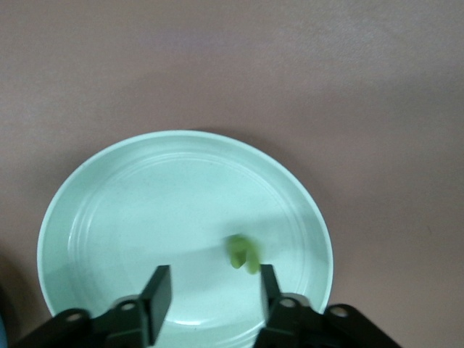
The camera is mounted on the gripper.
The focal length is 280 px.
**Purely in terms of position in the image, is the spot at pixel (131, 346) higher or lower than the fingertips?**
lower

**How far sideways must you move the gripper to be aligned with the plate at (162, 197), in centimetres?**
4.0 cm to the left

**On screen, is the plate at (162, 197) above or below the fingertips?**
above

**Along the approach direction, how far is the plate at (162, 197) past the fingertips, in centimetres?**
4.1 cm

